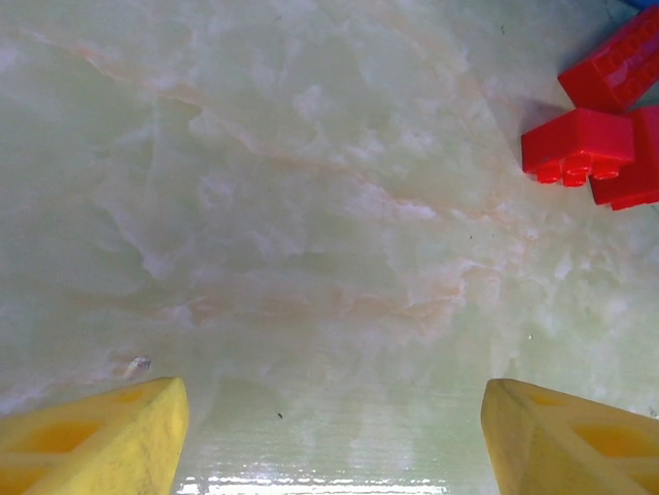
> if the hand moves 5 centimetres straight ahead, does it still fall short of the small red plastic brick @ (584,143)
Yes.
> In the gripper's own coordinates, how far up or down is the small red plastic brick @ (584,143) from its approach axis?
Up 2.9 centimetres.
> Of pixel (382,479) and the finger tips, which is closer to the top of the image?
The finger tips.
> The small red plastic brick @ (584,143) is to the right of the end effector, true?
Yes.
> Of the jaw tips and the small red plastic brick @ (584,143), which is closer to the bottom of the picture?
The jaw tips.
